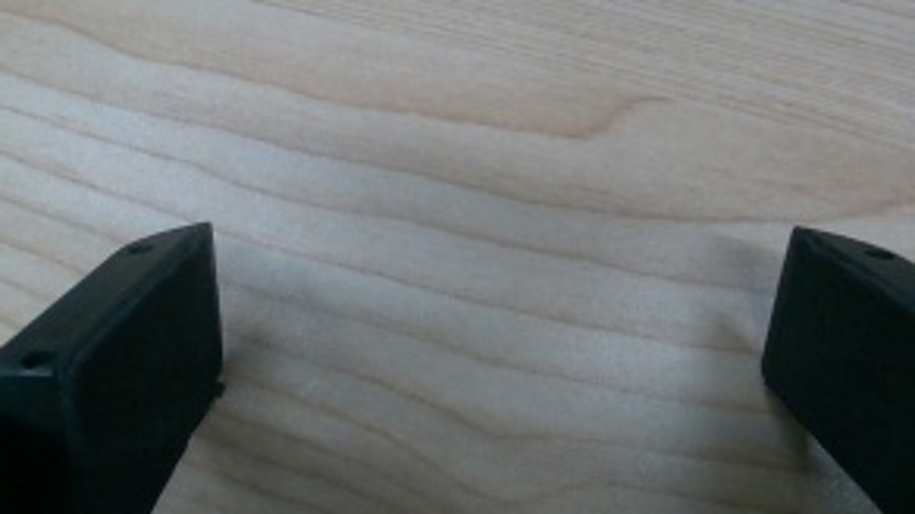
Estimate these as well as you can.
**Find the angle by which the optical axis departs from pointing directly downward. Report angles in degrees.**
26

